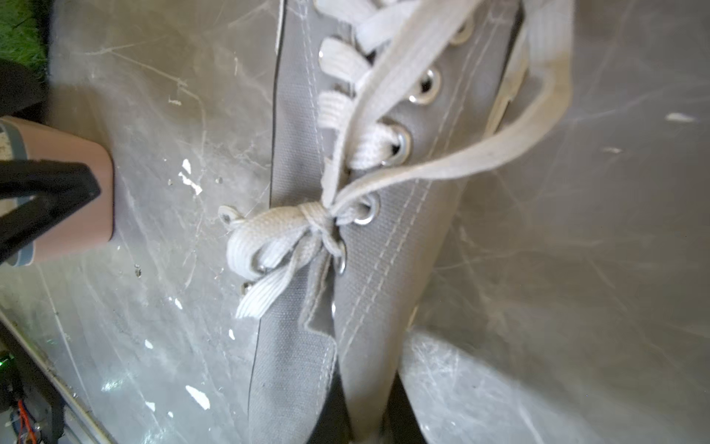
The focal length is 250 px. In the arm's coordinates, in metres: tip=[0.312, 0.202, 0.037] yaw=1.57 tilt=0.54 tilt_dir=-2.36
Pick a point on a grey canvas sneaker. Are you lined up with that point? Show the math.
Grey canvas sneaker: at (403, 80)
Going straight down, the gripper lands at: (389, 326)
Gap right in the picture ≈ 0.016 m
Gap up in the picture ≈ 0.089 m
Picture right, in the arm's axes = (cos(yaw), sin(yaw)) = (cos(1.57), sin(1.57)) = (0.001, 1.000)
Picture up, in the arm's axes = (-sin(yaw), cos(yaw)) = (-1.000, 0.001)
Move = gap right · picture right + gap up · picture up = 0.016 · (0.001, 1.000) + 0.089 · (-1.000, 0.001) = (-0.089, 0.016) m
Goal = tip + move = (0.312, 0.202) + (-0.089, 0.016) = (0.223, 0.218) m
Distance to move = √((-0.089)² + 0.016²) = 0.090 m
Lined up (within 0.02 m)? 0.090 ≥ 0.02, so no
